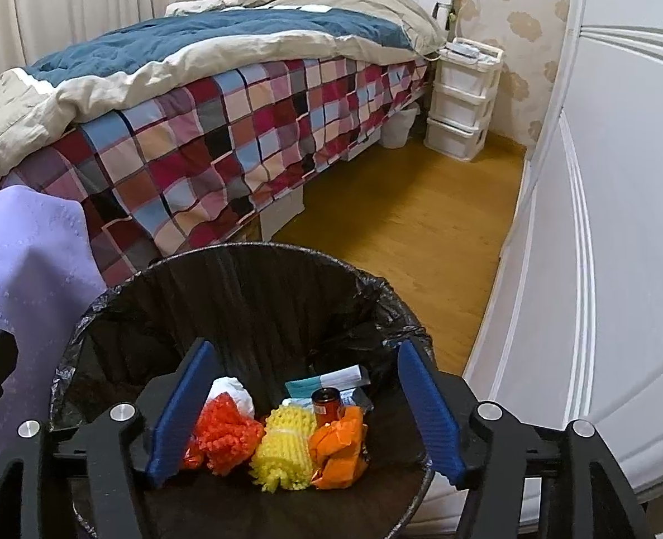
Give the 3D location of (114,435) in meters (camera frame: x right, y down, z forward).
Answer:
(-0.047, 0.037, 0.058)

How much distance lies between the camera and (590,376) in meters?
0.193

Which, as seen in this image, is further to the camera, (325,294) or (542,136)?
(542,136)

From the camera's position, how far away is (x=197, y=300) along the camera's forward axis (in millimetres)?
286

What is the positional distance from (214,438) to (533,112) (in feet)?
6.483

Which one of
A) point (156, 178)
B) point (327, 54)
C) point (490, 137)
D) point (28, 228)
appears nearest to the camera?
point (28, 228)

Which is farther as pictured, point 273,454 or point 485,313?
point 485,313

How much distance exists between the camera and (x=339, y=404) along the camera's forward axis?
0.832ft

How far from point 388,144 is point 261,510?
1.587 m

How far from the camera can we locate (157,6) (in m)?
1.577

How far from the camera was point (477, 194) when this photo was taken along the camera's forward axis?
4.497 feet

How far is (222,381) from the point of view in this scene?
28.5cm

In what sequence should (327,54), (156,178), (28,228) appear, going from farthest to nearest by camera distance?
(327,54), (156,178), (28,228)

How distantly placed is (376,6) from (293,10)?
36.3 centimetres

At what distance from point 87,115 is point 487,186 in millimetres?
1505

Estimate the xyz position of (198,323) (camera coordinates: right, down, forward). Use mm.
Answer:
(-120, 49, 292)

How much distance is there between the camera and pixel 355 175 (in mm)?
1403

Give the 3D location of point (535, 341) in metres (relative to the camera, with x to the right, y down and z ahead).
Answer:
(0.256, 0.091, 0.369)

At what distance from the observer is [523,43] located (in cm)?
126.8

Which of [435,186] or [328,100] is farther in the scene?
[435,186]

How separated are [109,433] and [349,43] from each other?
100.3 cm

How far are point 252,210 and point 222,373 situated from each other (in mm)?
523

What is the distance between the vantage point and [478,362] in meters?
0.673
